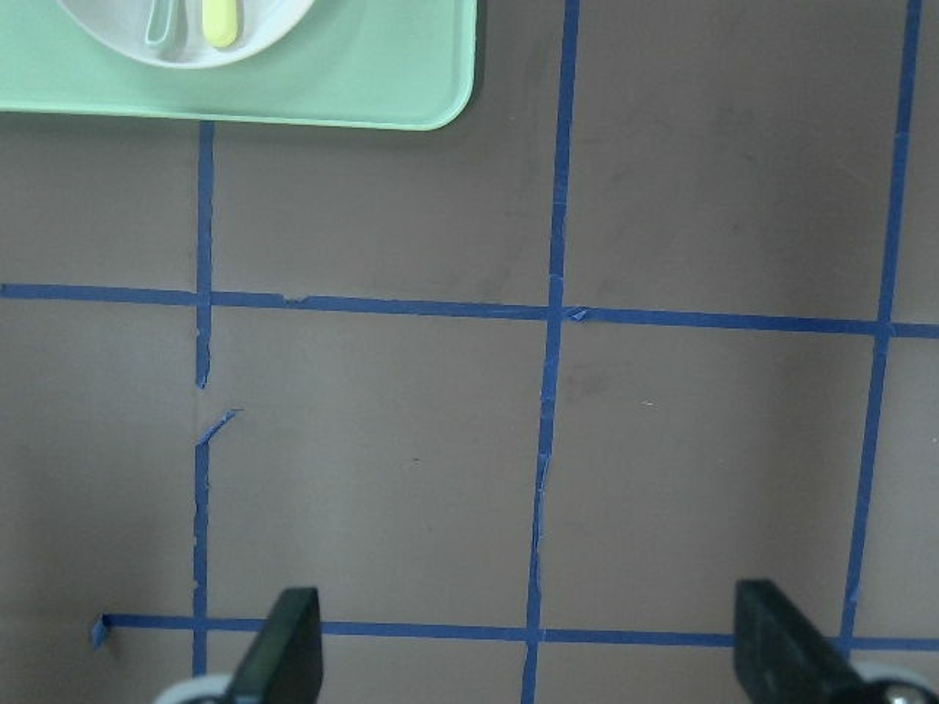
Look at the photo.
Question: The mint-green rectangular tray located at (386, 65) sideways from the fingers: how far?
(A) left 72mm
(B) right 72mm
Answer: (A)

Question: How far does the hand have to reach forward to get level with the mint-green rectangular tray located at (386, 65)?
(A) 317mm
(B) 169mm
Answer: (A)

